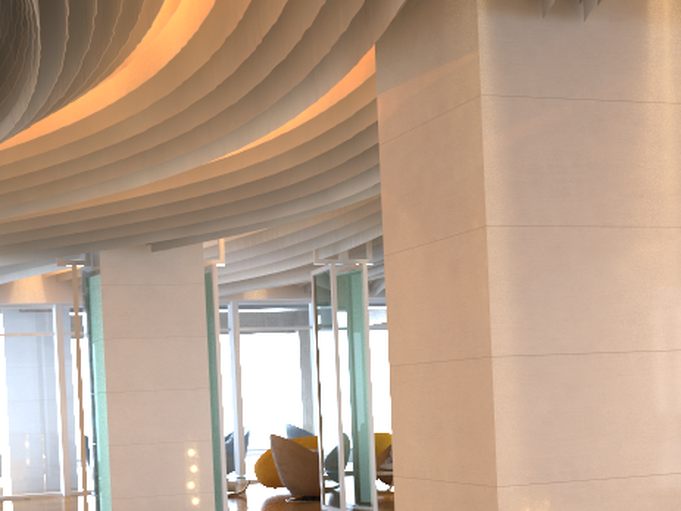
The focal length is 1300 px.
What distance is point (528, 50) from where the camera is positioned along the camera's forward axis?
651 centimetres

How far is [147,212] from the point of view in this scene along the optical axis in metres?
14.0

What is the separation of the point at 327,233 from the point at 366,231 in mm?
1011

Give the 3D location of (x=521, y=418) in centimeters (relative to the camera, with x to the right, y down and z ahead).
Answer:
(88, 79, 628)

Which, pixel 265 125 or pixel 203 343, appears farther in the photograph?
pixel 203 343

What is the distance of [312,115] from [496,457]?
16.0 feet

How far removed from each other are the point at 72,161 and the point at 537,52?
18.3 feet

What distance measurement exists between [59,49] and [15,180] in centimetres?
458

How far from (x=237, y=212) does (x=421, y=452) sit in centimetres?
661

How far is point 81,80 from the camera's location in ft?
27.7

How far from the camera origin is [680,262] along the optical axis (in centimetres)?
670

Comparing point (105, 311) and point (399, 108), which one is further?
point (105, 311)

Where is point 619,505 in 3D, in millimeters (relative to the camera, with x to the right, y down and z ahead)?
(1396, 1243, 6424)

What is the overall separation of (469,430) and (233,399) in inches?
686

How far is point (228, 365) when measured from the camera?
23656 millimetres

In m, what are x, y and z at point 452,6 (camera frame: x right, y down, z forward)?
(0.55, -1.22, 6.68)

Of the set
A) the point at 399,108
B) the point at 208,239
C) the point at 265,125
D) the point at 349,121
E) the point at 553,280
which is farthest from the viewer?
the point at 208,239

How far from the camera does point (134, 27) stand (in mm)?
7530

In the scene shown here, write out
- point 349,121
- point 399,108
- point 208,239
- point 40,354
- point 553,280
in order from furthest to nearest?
point 40,354, point 208,239, point 349,121, point 399,108, point 553,280

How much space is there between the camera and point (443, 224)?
22.2ft

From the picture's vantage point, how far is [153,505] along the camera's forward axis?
49.7 ft

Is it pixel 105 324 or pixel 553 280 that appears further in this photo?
pixel 105 324

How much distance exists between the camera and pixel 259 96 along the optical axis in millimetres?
8705
